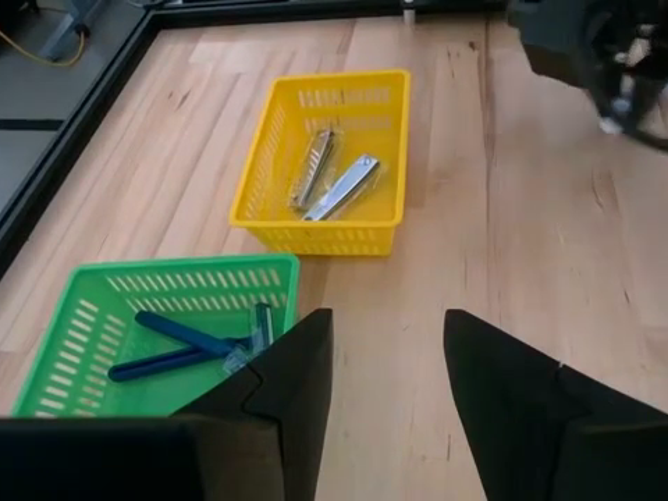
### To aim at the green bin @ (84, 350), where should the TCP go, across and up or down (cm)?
18.0 cm left / 9.9 cm down

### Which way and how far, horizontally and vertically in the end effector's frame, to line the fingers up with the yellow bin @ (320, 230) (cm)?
3.0 cm left / 2.8 cm down

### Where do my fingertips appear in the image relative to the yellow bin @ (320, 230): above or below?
below

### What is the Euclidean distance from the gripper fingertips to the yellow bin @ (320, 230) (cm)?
about 18.4 cm

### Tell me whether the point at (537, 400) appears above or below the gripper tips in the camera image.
below

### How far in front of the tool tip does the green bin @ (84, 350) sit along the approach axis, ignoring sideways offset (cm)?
about 15.0 cm

